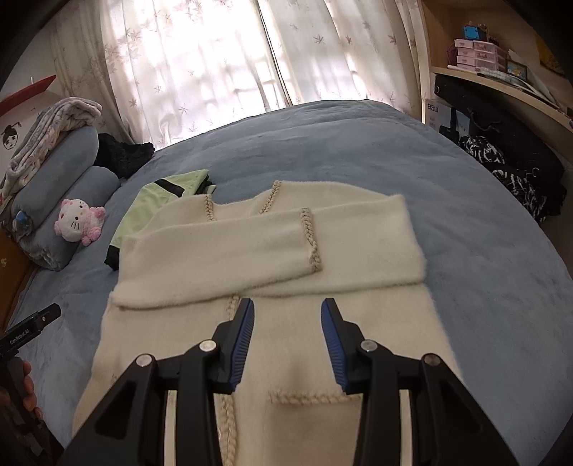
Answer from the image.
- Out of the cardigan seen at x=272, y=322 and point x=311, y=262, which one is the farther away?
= point x=311, y=262
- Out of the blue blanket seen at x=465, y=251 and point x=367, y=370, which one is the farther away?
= blue blanket seen at x=465, y=251
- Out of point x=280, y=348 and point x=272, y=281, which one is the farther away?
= point x=272, y=281
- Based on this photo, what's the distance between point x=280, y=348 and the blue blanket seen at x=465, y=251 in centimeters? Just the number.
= 32.1
